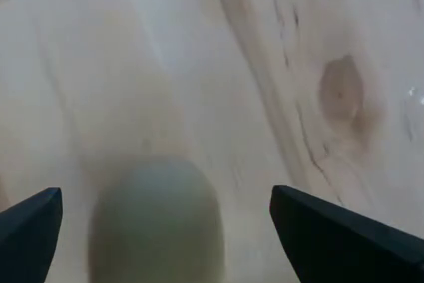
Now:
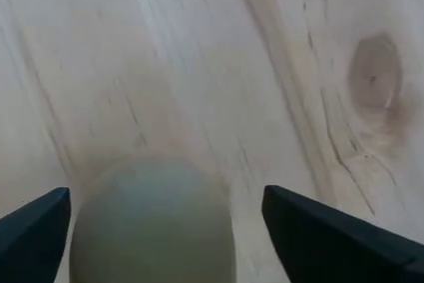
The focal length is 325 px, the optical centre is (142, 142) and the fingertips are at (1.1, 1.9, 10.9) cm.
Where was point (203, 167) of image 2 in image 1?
[198, 168]
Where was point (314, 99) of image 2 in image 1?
[291, 111]
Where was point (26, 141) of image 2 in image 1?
[48, 145]
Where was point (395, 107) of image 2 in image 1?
[359, 117]
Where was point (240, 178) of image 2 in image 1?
[231, 178]
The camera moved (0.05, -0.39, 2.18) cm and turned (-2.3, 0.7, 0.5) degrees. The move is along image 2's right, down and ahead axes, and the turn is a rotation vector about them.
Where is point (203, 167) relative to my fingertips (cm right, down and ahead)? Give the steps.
Match in image 1: (198, 168)
Lens distortion: small
Corrected for the turn = (198, 168) rotated by (2.3, -0.7, -0.5) degrees = (194, 154)
Parallax in y = 154 − 167 = -13 px
Pixels from centre = 154 − 142 = 12 px
Depth = (focal length × move down − pixels from centre × move ahead) / parallax = (325 × (-0.39) − 12 × 2.18) / (-13) = (-126.75 − 26.16) / (-13) = -152.91 / (-13) = 11.8 cm
Right of the camera = (x − centre x) × depth / focal length = (203 − 142) × 11.8 / 325 = 2.2 cm
Down from the camera = (y − centre y) × depth / focal length = (167 − 142) × 11.8 / 325 = 0.9 cm
From the fingertips = (right, down, depth) − fingertips = (2.2, 0.9, 11.8) − (1.1, 1.9, 10.9) = (1.1, -1.0, 0.9) cm
If I closed now, would that point be between the fingertips? maybe
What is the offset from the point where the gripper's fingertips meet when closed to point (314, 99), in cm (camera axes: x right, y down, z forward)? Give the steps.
Match in image 1: (291, 111)
Lens distortion: small
Corrected for the turn = (291, 111) rotated by (2.3, -0.7, -0.5) degrees = (287, 97)
Parallax in x = 287 − 314 = -27 px
Pixels from centre = 287 − 142 = 145 px
Depth = (focal length × move right − pixels from centre × move ahead) / parallax = (325 × 0.05 − 145 × 2.18) / (-27) = (16.25 − 316.1) / (-27) = -299.85 / (-27) = 11.1 cm
Right of the camera = (x − centre x) × depth / focal length = (314 − 142) × 11.1 / 325 = 5.9 cm
Down from the camera = (y − centre y) × depth / focal length = (99 − 142) × 11.1 / 325 = -1.5 cm
From the fingertips = (right, down, depth) − fingertips = (5.9, -1.5, 11.1) − (1.1, 1.9, 10.9) = (4.8, -3.4, 0.2) cm
If I closed now, would that point be between the fingertips? no
